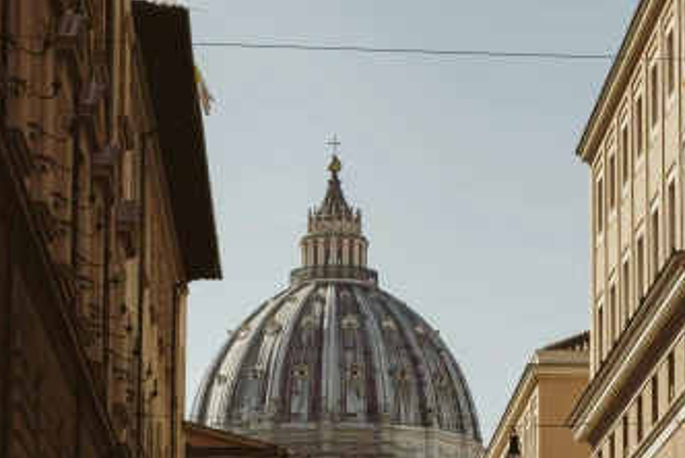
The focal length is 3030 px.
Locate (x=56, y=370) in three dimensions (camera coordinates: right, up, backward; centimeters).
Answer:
(-335, -166, -3547)

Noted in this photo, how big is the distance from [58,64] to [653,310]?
25.0 m

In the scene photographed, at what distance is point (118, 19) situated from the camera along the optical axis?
45.7 metres

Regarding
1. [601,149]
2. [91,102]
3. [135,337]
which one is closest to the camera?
[91,102]

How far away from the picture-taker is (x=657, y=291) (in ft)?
188

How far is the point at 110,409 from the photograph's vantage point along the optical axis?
44661mm

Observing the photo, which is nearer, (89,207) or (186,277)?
(89,207)

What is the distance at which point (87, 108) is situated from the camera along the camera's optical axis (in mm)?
36578

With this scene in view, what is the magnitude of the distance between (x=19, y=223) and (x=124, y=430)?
62.1 feet

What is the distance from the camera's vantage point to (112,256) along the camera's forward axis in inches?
1767

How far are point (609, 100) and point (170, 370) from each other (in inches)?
452

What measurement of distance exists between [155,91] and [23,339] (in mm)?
28057

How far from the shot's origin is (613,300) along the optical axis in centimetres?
6824

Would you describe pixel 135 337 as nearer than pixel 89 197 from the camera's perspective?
No

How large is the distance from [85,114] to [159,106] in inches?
904

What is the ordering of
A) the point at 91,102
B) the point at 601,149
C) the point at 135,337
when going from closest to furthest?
the point at 91,102
the point at 135,337
the point at 601,149

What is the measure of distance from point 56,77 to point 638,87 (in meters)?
29.6

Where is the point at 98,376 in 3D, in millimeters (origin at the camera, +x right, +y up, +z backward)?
(-3229, -1948, -39928)

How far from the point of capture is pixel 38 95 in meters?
32.9

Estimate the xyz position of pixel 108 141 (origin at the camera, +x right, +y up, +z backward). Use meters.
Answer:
(-3.30, 1.24, -42.73)

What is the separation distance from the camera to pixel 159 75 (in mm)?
58155

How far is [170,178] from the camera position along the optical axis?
64483mm
